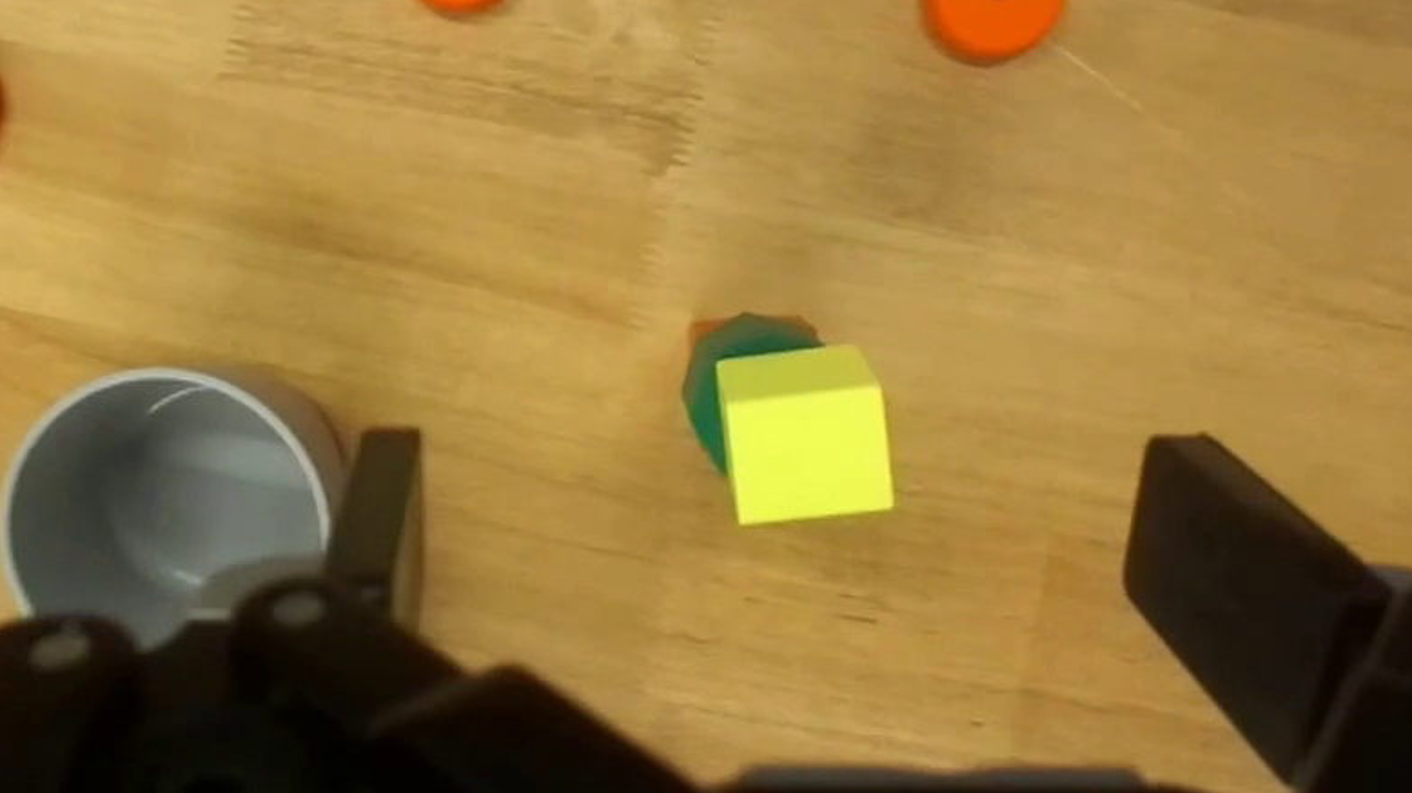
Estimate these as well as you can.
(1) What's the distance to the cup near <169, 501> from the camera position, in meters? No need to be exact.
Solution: 0.39 meters
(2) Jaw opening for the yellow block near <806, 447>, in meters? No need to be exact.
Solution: 0.03 meters
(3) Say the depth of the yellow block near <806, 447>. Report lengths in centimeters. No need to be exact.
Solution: 29 centimeters
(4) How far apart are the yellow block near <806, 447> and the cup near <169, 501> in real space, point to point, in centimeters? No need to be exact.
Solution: 20 centimeters
